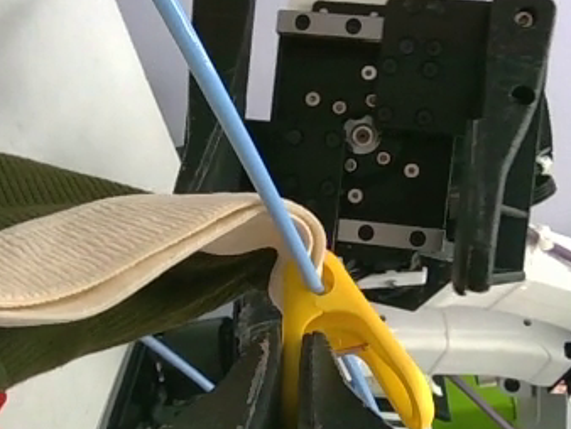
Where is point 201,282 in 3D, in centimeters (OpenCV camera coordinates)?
(-2.2, 1.8, 17.6)

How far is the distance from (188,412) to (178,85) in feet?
2.147

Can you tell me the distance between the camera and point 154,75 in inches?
28.15

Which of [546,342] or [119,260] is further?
[546,342]

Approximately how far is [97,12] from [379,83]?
1.279 feet

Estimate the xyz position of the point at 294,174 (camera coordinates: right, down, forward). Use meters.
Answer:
(0.004, -0.015, 0.252)

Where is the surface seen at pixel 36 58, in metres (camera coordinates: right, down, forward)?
(-0.165, -0.103, 0.457)

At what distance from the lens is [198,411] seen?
95mm

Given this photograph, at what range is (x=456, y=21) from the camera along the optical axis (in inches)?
9.55

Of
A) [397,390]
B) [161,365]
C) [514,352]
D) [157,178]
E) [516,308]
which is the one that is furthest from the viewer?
[157,178]

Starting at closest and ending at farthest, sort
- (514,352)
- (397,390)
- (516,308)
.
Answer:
(397,390), (516,308), (514,352)

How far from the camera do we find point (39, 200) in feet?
0.554

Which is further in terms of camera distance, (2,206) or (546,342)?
(546,342)

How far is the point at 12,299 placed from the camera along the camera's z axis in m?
0.140

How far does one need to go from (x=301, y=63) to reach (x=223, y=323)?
0.927 ft

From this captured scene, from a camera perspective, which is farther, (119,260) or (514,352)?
(514,352)

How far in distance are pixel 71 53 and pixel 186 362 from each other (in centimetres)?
24.4

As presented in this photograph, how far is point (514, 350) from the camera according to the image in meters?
0.476

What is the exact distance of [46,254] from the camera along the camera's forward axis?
0.148m

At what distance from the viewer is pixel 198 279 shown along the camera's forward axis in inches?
6.91

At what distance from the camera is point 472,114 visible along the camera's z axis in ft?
0.782

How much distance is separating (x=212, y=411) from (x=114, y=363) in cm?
39.9

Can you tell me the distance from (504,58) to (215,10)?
10.3cm
